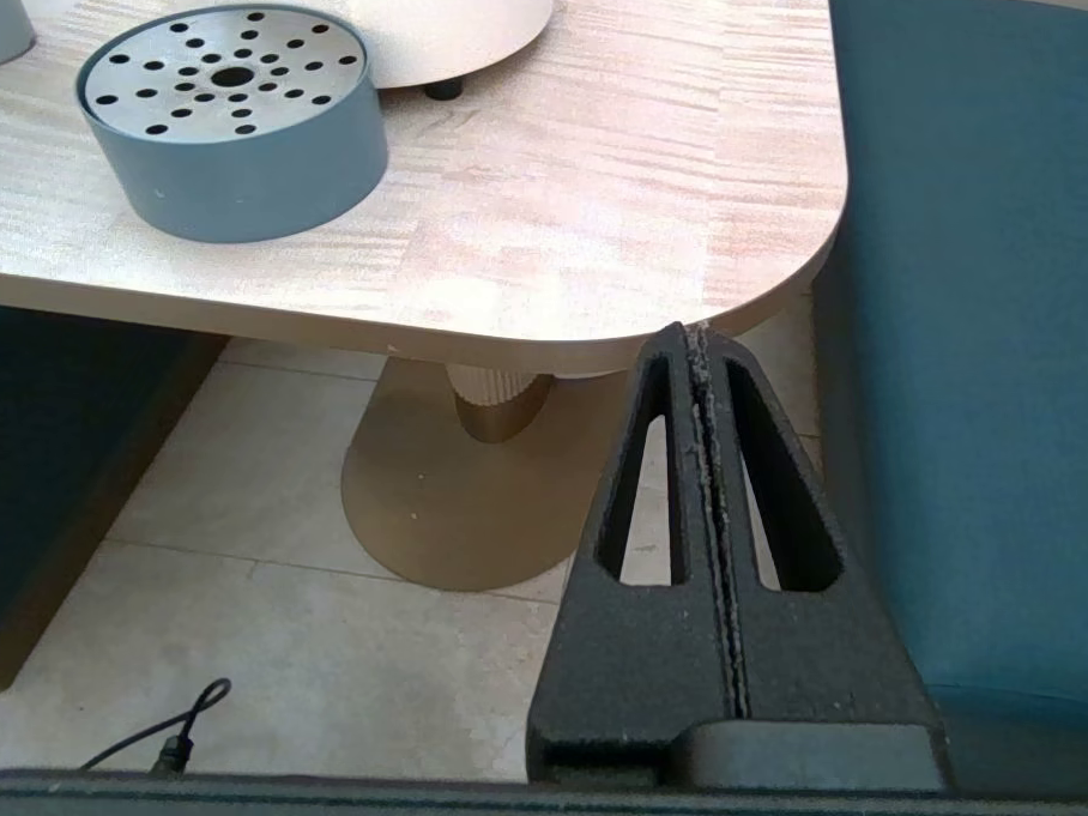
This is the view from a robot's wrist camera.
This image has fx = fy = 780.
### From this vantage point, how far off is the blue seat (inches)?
26.6

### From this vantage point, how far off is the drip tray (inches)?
12.3

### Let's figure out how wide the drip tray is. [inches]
4.4

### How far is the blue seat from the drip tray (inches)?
25.7

